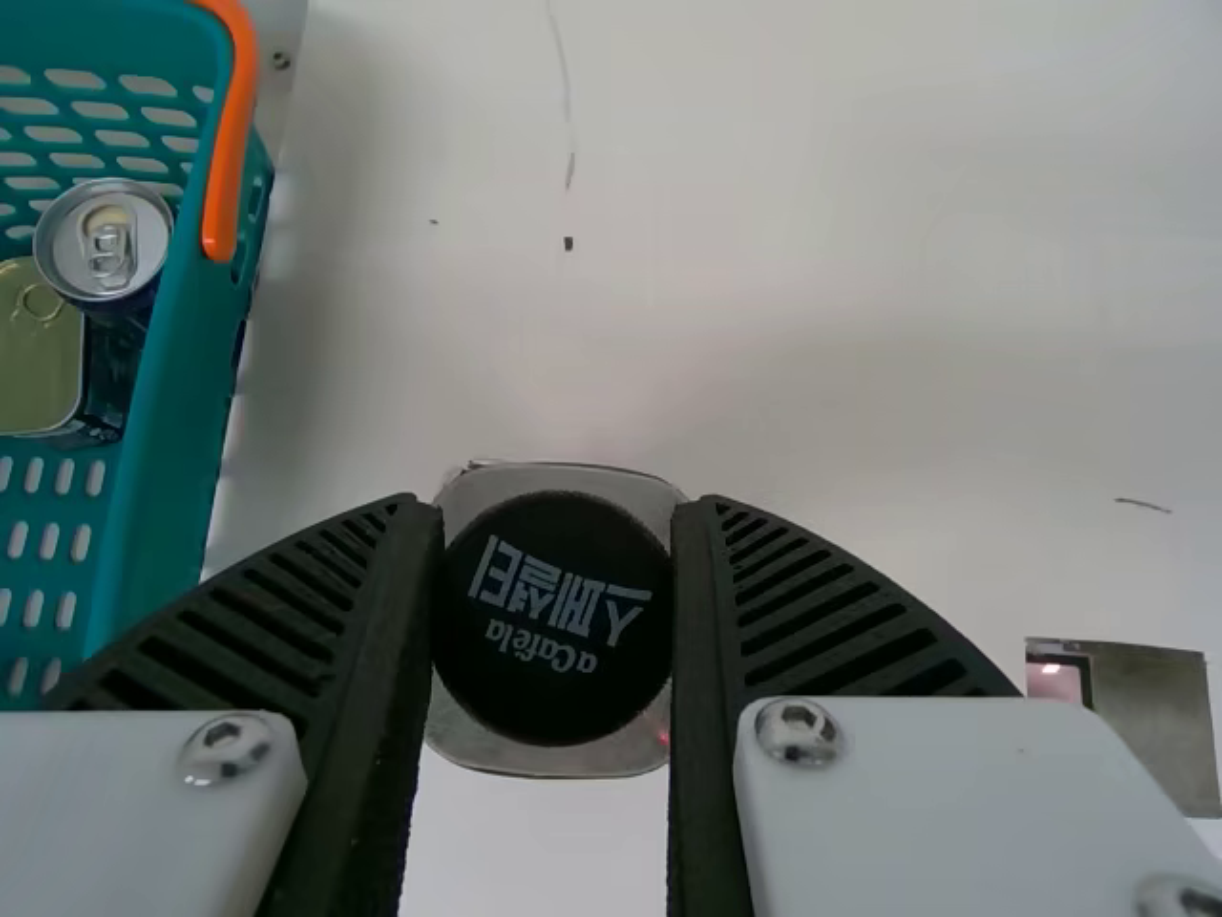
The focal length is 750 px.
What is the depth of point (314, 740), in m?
0.07
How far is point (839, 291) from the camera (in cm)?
31.8
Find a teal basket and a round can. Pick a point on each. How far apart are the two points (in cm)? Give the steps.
Teal basket: at (111, 85), depth ≈ 33.5 cm
Round can: at (104, 234), depth ≈ 29.7 cm
Offset across the image ≈ 8.2 cm
Depth offset = 33.5 − 29.7 = 3.8 cm
Distance = √(offset across the image² + depth offset²) = √(8.2² + 3.8²) = 9.0 cm
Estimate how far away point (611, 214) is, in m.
0.32
